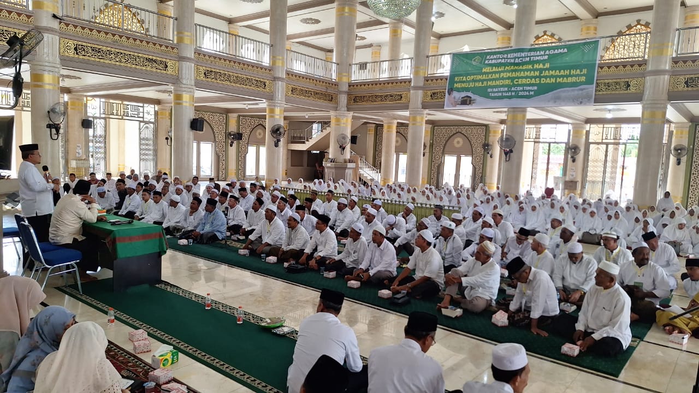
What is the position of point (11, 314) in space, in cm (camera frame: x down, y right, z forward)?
(69, -199, 270)

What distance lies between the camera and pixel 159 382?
306 cm

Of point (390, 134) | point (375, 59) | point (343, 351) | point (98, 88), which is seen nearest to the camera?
point (343, 351)

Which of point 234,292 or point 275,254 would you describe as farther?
point 275,254

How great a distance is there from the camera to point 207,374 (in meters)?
3.28

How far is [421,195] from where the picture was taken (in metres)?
12.3

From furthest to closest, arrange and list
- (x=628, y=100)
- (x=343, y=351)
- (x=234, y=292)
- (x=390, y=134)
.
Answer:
(x=390, y=134)
(x=628, y=100)
(x=234, y=292)
(x=343, y=351)

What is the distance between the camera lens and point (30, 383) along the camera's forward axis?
247 cm

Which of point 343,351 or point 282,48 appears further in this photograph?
point 282,48

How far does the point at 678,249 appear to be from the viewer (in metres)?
8.58

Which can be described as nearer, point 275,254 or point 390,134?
point 275,254

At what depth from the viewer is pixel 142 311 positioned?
446 centimetres

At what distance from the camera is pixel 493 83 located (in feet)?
35.7

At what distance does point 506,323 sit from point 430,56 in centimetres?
962

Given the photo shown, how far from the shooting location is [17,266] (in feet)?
18.6

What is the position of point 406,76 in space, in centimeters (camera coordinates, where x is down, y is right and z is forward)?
(-356, 167, 1358)

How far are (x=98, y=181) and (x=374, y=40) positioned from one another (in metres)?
12.5

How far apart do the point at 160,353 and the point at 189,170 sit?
8.22m

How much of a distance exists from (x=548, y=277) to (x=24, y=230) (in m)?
4.98

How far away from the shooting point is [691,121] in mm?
13445

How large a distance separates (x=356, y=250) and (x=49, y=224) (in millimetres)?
3722

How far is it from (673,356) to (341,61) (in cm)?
1188

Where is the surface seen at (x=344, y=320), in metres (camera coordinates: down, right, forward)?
(1.21, -0.05, 4.46)
